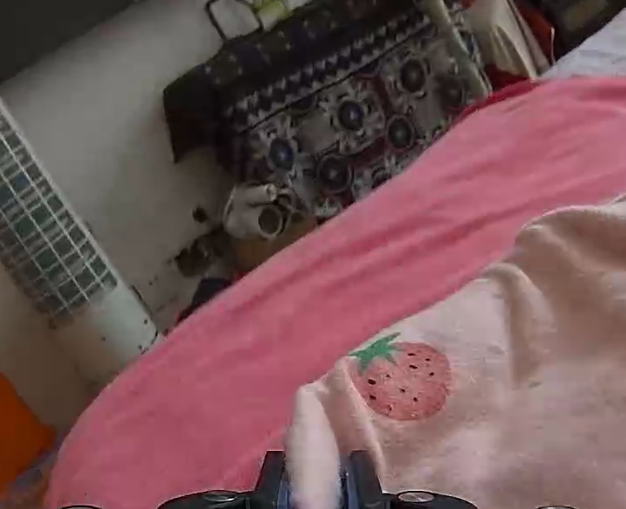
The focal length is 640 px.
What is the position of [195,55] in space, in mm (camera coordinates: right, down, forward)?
(-289, -495, 1543)

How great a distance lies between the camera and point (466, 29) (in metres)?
1.622

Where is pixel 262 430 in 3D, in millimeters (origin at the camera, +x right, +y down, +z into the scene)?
(-24, 82, 294)

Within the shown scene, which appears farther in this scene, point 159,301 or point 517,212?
point 159,301

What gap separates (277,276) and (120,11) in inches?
46.70

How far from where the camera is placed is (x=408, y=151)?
154.8 cm

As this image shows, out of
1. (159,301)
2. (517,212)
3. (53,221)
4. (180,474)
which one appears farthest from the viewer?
(159,301)

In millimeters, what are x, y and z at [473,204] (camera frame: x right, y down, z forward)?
(101, -33, 402)

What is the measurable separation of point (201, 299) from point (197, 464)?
120.6 centimetres

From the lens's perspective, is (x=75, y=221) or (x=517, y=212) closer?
(x=517, y=212)

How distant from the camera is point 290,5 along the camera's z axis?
5.465ft

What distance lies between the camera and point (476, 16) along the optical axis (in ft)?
5.531

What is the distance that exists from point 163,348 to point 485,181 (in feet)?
0.783

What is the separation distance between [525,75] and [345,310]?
1.529 meters

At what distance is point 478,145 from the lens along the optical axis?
48.1cm

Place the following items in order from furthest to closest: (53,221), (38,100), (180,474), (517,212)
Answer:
(38,100), (53,221), (517,212), (180,474)

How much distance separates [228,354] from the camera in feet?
1.191

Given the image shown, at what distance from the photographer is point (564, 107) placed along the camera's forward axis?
47.1 cm

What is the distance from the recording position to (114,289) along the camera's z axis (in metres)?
1.213

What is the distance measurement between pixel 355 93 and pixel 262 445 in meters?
1.286

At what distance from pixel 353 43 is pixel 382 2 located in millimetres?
144

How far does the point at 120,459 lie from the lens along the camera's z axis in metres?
0.323

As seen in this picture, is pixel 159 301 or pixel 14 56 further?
pixel 159 301
